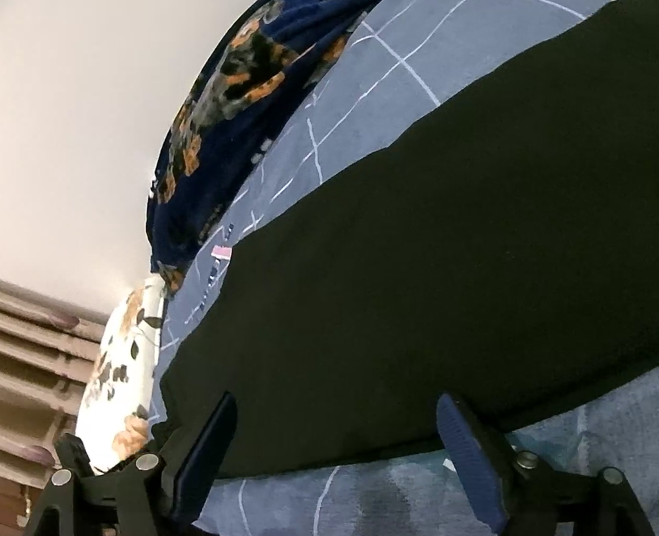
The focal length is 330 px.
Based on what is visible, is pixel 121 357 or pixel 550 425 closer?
pixel 550 425

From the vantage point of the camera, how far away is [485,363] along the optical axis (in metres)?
0.105

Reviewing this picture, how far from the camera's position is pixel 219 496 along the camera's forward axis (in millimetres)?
243

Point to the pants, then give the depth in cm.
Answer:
(444, 265), 13.5 cm

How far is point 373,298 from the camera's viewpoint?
0.164m

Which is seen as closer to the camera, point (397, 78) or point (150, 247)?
point (397, 78)

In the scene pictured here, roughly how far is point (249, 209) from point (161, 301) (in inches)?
22.02

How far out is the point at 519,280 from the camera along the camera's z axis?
10.4 centimetres

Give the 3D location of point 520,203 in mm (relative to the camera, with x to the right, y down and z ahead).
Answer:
(75, -28, 112)

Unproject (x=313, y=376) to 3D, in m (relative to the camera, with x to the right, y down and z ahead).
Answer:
(-0.009, 0.063, 0.183)

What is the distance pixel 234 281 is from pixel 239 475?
194 millimetres

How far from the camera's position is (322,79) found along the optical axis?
40.6cm

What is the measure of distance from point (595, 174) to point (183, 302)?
66.9 centimetres

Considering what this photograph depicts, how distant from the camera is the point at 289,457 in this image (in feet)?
0.579

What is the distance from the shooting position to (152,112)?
22.52 inches

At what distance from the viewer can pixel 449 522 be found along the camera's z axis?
0.089 m

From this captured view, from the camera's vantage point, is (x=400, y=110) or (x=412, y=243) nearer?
(x=412, y=243)

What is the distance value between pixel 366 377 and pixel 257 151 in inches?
17.19
